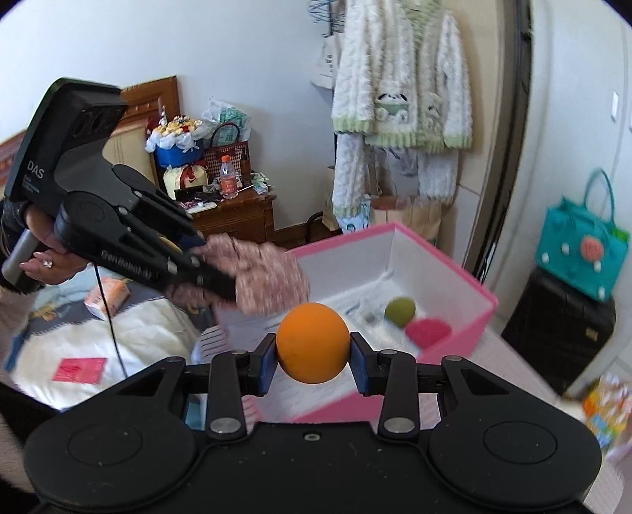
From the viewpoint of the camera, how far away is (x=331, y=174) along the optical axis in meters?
1.492

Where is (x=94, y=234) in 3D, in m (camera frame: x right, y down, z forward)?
(-0.118, -0.022, 0.128)

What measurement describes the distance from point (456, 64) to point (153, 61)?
1.227 meters

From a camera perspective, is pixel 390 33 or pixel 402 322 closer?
pixel 402 322

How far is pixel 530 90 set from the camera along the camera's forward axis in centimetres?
62.7

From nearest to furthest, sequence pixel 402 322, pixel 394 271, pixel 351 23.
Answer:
pixel 402 322
pixel 394 271
pixel 351 23

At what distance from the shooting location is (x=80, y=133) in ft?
0.421

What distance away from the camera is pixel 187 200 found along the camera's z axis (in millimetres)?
1079

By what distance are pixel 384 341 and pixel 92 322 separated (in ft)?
2.726

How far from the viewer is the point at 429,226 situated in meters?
1.187

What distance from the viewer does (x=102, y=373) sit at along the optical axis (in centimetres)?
57.4

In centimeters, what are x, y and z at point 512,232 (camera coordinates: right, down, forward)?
(75.9, -16.2, 92.0)

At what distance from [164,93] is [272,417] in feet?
4.279

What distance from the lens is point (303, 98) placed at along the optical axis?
1.303 meters

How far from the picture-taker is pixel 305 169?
5.068 feet

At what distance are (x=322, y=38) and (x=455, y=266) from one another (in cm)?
140.6

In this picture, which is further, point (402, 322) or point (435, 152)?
point (435, 152)

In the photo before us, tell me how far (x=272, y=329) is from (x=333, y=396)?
0.132m

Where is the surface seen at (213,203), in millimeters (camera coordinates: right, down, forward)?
(-379, -279, 1078)

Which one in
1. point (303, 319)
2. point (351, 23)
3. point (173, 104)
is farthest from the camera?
point (173, 104)

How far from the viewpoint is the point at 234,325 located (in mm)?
395

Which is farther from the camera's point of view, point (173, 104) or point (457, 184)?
point (457, 184)

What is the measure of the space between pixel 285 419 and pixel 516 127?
1121 mm
